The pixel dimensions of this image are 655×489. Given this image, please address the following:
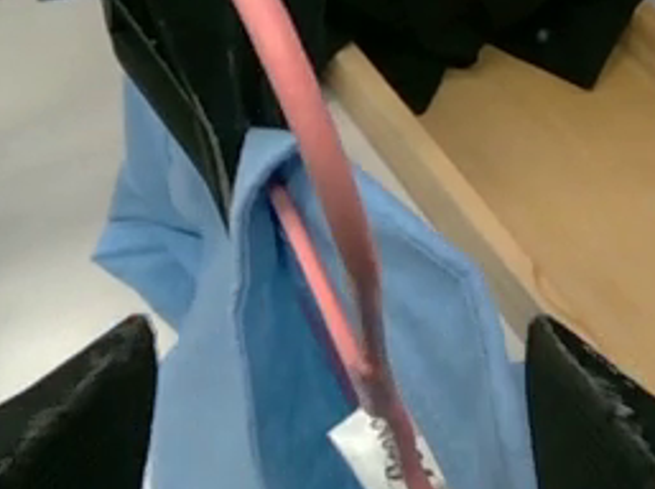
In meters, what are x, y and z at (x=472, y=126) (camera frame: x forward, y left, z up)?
(0.742, -0.109, 0.089)

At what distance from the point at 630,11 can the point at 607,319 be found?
0.826 feet

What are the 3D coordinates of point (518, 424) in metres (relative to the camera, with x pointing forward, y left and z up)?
(0.182, -0.035, -0.033)

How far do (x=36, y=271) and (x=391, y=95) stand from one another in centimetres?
27.1

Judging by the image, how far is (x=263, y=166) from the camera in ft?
0.704

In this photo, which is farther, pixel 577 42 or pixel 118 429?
pixel 577 42

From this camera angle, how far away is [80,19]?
32.52 inches

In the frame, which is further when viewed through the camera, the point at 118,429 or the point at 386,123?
the point at 386,123

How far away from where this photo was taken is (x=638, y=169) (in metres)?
0.717

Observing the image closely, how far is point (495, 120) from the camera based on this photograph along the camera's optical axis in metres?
0.745

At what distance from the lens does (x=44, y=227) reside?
0.705 meters

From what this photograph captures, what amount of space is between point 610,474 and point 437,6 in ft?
2.068

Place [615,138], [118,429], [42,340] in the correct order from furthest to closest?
[615,138] > [42,340] > [118,429]

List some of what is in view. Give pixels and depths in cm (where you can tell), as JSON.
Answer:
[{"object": "white label", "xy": [396, 485], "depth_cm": 20.1}, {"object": "pink hanger", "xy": [312, 166]}]

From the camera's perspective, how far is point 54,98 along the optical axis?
776mm

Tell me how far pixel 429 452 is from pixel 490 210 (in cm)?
50.6

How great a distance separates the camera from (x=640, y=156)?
2.371 feet

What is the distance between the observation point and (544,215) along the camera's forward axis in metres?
0.695
